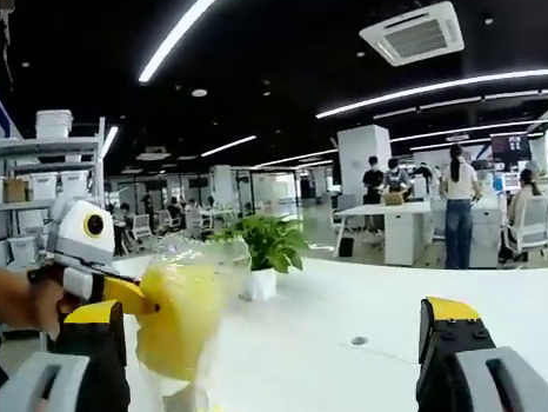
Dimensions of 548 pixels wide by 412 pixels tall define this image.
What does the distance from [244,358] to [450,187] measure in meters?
2.564

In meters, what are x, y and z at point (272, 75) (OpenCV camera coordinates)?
(-0.021, -1.698, 2.938)

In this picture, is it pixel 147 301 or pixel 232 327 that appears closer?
pixel 147 301

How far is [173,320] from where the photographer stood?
0.448ft

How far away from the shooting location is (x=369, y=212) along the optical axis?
10.046ft

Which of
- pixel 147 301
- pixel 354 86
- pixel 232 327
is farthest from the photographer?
pixel 354 86

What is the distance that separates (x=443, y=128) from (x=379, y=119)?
168.9 cm

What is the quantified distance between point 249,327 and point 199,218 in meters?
5.222

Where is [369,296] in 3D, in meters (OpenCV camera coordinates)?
(0.341, 0.324, 0.801)

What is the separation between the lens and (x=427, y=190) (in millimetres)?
4270

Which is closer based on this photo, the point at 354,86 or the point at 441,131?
the point at 354,86

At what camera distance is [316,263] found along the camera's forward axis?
1.279 m

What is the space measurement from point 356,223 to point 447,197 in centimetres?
223.4

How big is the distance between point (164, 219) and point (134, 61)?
12.744ft

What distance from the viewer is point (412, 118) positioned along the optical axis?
4605 mm

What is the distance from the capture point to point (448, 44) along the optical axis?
1.485 m

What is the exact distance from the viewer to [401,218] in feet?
9.214

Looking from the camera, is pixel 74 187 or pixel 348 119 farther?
pixel 348 119

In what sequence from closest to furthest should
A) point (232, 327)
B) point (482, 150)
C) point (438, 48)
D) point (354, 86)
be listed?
point (232, 327)
point (438, 48)
point (354, 86)
point (482, 150)

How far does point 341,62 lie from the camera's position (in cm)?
257.8

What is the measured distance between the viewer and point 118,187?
194.95 inches

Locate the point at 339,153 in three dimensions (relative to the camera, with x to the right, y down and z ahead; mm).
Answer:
(1457, -1161, 5327)

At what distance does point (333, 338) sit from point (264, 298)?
13.92 inches
